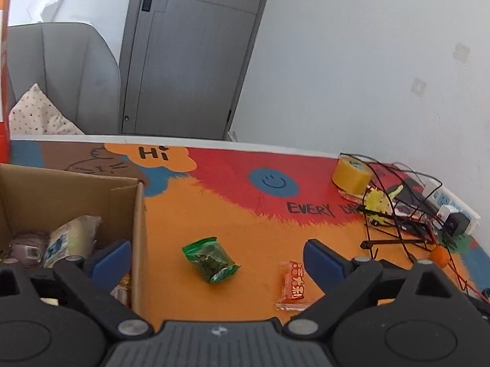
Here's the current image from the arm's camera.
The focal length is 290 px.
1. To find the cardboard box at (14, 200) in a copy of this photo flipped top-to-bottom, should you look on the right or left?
left
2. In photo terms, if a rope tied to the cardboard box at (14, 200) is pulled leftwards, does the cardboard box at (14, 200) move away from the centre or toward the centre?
away from the centre
